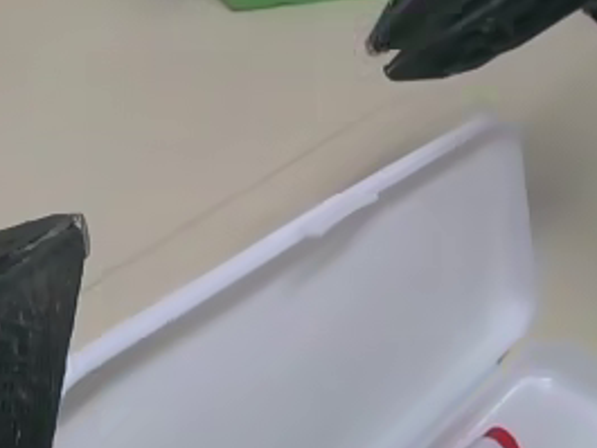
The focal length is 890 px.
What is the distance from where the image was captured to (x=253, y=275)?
23.9cm

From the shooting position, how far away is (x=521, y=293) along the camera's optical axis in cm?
34.5

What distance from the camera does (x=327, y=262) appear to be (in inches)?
10.23

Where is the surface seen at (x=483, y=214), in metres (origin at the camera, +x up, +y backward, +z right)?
(0.003, -0.313, 0.065)

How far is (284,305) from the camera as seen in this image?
251 millimetres

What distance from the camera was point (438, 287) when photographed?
30.6 cm

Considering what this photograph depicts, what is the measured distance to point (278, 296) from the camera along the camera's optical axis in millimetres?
249

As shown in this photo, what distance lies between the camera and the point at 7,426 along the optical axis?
0.079 metres

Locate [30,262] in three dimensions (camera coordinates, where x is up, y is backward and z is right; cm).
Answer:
(-0.4, -8.7, -2.6)

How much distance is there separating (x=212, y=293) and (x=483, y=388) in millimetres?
134

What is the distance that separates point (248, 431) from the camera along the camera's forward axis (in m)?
0.251

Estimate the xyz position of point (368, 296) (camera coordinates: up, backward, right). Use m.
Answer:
(-0.022, -0.278, 0.022)

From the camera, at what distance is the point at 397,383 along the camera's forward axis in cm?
30.1
